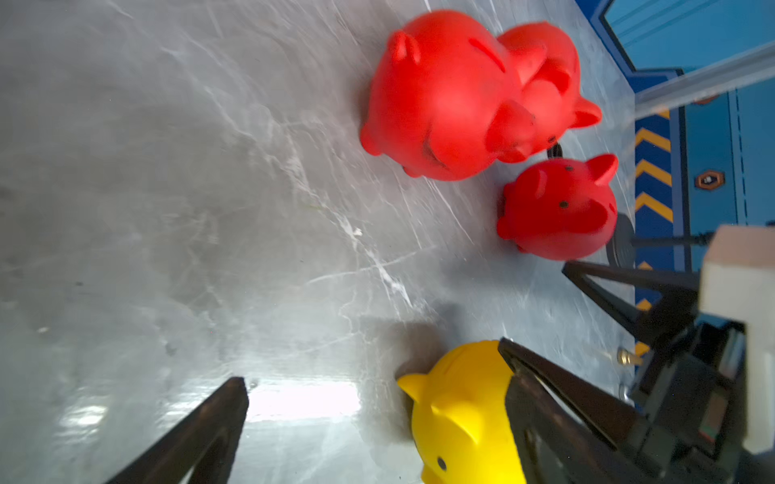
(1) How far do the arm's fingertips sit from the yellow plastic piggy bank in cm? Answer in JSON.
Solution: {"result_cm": 12.0}
